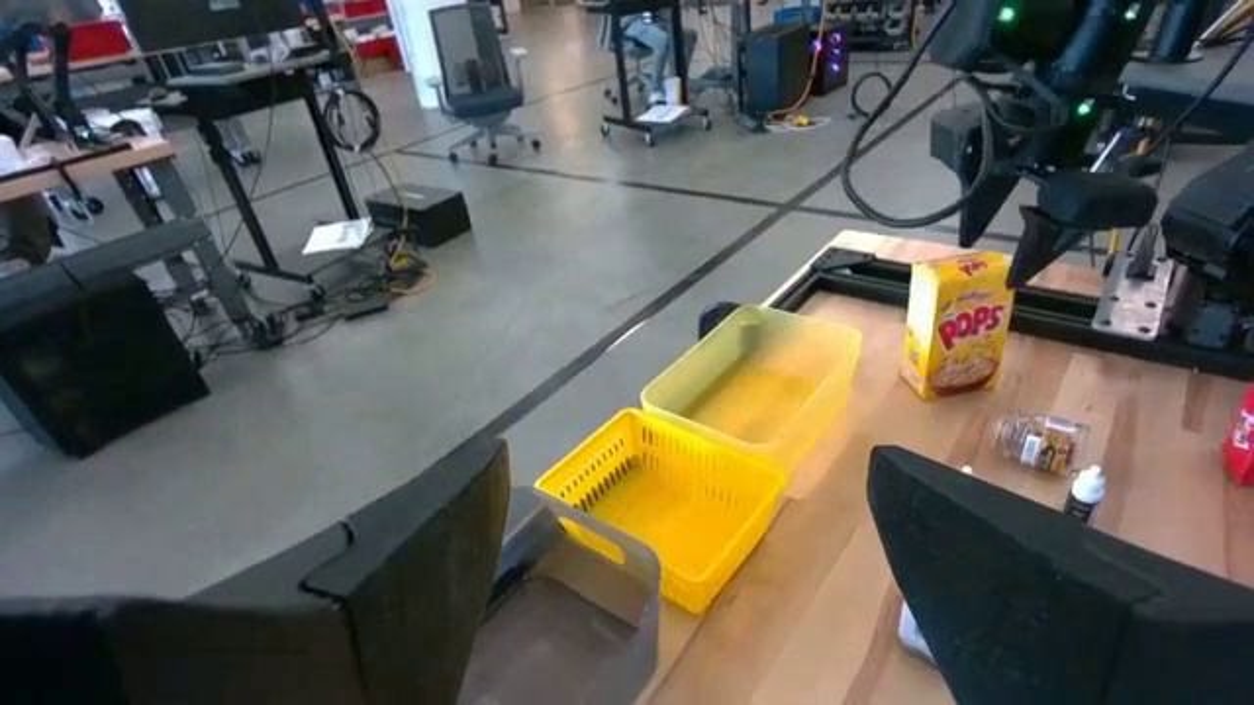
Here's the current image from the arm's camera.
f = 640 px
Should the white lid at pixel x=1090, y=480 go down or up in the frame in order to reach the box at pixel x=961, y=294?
Up

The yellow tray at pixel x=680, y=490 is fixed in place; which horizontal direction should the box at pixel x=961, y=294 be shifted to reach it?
Left

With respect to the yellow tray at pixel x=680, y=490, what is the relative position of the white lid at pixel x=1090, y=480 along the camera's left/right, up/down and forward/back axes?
Right 0.274 metres / up 0.024 metres / back 0.086 metres

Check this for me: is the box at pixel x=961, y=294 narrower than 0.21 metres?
Yes

